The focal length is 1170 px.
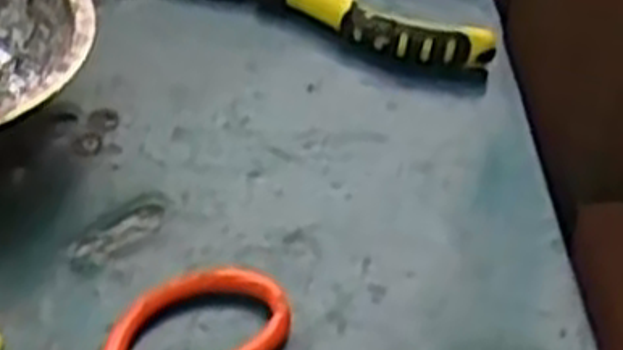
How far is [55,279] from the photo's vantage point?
360mm

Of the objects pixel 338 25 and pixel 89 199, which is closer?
pixel 89 199

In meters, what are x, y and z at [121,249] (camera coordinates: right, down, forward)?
(-0.061, 0.024, 0.371)

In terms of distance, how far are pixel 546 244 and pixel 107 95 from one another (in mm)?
164

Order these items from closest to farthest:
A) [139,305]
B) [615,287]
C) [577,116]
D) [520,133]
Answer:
[139,305]
[520,133]
[577,116]
[615,287]

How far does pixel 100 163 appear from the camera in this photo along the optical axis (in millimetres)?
402

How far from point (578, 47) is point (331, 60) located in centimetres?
43.4

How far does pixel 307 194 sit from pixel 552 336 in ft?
0.30

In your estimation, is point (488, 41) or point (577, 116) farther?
point (577, 116)

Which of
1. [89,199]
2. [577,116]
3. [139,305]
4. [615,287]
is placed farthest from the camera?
[615,287]

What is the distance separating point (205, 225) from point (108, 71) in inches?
3.41

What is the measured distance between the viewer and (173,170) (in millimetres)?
403

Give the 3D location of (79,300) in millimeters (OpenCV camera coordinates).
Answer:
(-71, 39, 355)

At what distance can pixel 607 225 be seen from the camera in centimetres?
88.5

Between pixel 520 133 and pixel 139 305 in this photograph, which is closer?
pixel 139 305

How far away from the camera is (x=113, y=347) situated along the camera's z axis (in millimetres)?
339

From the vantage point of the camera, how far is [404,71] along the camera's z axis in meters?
0.45

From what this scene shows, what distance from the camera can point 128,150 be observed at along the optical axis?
0.41 meters

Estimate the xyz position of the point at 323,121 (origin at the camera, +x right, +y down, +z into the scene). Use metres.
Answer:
(0.004, -0.019, 0.428)

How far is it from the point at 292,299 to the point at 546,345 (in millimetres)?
78

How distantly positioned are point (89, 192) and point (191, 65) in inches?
2.98

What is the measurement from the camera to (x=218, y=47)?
453 millimetres

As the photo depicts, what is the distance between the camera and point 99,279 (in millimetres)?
361
